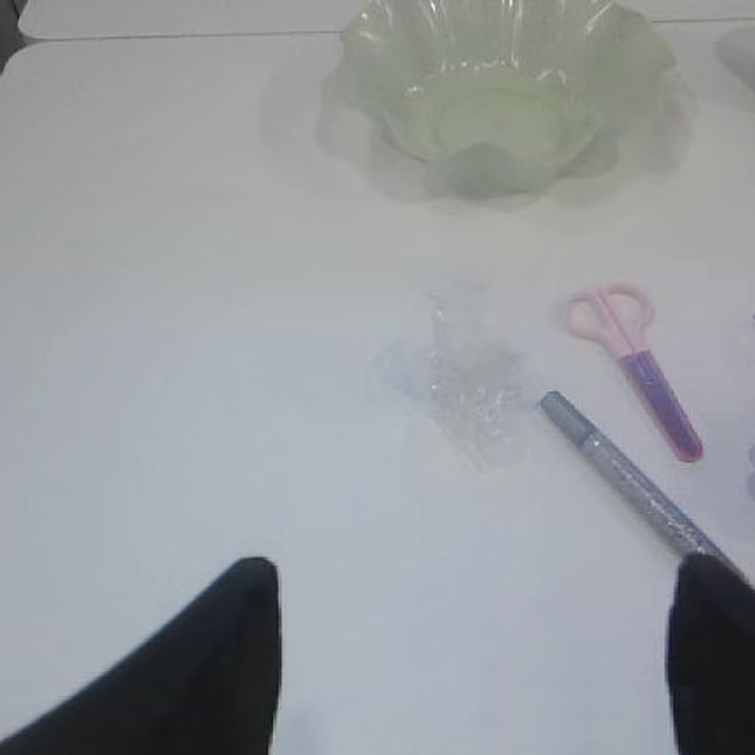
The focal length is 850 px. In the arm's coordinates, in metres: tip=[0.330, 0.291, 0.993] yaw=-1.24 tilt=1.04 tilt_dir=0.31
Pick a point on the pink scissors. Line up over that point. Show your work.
Pink scissors: pixel (599, 317)
Going straight down, the gripper lands: below the picture
Gap right in the picture ≈ 0.084 m
Gap up in the picture ≈ 0.283 m
Picture right, in the arm's axes = (cos(yaw), sin(yaw)) = (cos(-1.24), sin(-1.24)) = (0.325, -0.946)
Picture up, in the arm's axes = (-sin(yaw), cos(yaw)) = (0.946, 0.325)
Move = gap right · picture right + gap up · picture up = 0.084 · (0.325, -0.946) + 0.283 · (0.946, 0.325) = (0.295, 0.013) m
Target = tip + move = (0.330, 0.291) + (0.295, 0.013) = (0.625, 0.304) m
Distance to move = √(0.295² + 0.013²) = 0.295 m
Already lined up (within 0.02 m)? 0.295 ≥ 0.02, so no
